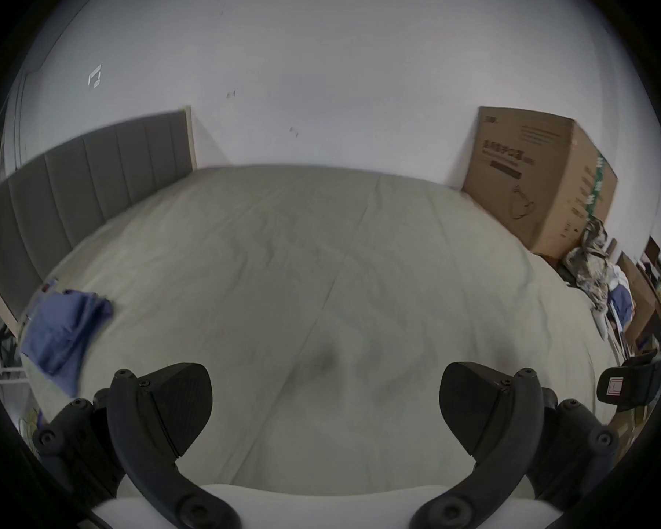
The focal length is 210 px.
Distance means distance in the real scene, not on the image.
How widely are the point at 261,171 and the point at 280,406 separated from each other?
892 mm

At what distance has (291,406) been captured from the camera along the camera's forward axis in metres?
0.168

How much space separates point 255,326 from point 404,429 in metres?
0.203

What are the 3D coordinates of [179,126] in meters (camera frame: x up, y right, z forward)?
(0.685, -0.745, 0.698)

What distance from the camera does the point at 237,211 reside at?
18.99 inches

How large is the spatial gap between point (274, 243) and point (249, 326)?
0.183m

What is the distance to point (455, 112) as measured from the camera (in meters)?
0.714

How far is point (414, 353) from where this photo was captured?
0.225 metres

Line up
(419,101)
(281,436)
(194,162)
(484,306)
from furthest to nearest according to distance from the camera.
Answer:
(194,162), (419,101), (484,306), (281,436)

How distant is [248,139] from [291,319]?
1.006 m

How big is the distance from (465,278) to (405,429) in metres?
0.298

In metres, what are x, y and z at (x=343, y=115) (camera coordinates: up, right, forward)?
(0.685, 0.065, 0.799)

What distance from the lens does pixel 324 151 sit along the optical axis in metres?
0.911

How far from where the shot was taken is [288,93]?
0.735 meters

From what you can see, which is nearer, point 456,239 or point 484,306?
point 484,306

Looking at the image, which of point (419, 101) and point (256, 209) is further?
point (419, 101)

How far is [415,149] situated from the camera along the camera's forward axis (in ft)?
2.849

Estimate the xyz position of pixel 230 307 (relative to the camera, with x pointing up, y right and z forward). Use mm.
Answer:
(-58, -132, 253)

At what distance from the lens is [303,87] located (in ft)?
2.345

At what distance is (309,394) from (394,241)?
1.107 feet

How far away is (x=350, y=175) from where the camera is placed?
825 millimetres

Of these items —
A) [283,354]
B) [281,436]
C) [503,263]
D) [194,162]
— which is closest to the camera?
[281,436]
